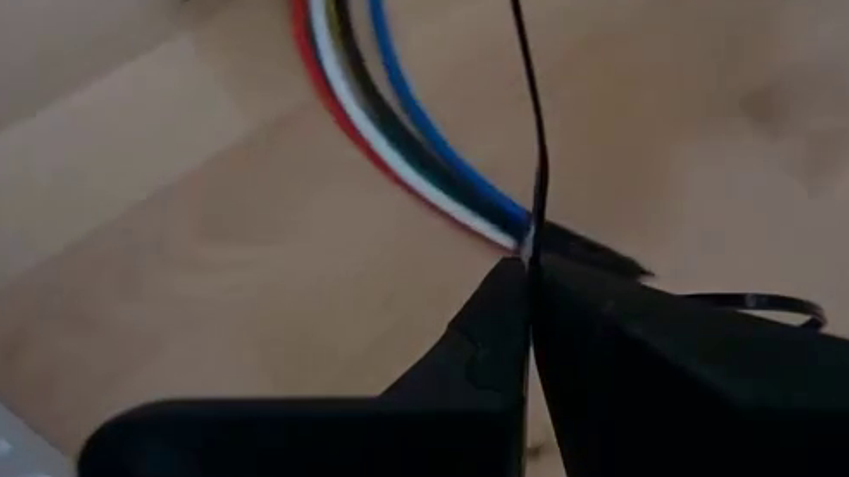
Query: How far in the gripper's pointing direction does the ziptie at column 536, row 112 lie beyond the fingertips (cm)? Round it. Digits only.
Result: 10
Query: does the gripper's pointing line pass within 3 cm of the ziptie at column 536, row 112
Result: yes
